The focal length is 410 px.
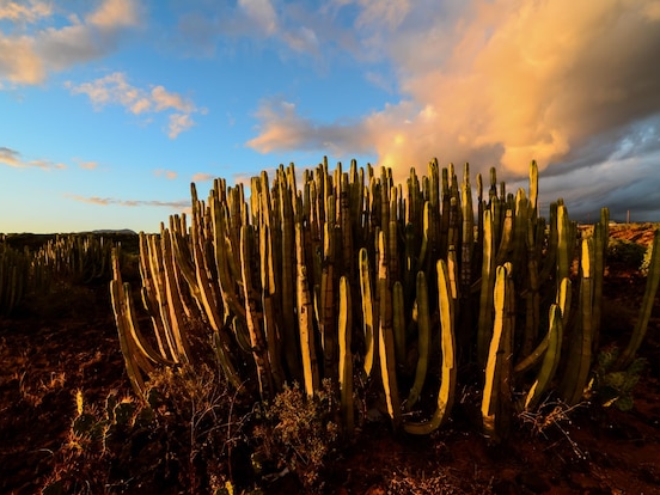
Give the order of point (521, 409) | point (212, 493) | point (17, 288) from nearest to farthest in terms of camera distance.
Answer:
point (212, 493), point (521, 409), point (17, 288)

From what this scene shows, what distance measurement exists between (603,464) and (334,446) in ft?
6.36

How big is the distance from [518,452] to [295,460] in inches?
64.0

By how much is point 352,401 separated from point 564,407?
180 cm

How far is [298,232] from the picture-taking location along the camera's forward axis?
3.18 m

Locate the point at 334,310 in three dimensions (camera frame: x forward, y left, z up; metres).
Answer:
(3.32, -0.03, -0.50)

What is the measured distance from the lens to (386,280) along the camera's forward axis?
9.81 ft

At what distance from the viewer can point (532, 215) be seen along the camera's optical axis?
3945mm

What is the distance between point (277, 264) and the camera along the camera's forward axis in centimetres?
360

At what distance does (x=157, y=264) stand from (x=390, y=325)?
242 cm

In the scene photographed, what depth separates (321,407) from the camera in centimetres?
313

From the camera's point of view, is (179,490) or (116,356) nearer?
(179,490)

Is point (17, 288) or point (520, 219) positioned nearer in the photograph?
point (520, 219)

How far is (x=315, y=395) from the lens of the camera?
3190 mm

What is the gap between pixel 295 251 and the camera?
3495 millimetres

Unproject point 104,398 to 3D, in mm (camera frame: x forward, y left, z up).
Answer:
(4250, 2340, -1572)

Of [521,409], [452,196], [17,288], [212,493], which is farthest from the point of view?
[17,288]

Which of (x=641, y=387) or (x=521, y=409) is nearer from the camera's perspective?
(x=521, y=409)

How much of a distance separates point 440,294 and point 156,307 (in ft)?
10.1

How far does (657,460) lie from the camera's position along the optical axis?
3.10 metres

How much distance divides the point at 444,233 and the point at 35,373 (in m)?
5.20

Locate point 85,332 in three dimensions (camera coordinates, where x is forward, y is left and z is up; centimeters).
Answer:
(691, 413, -145)

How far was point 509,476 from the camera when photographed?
284 centimetres
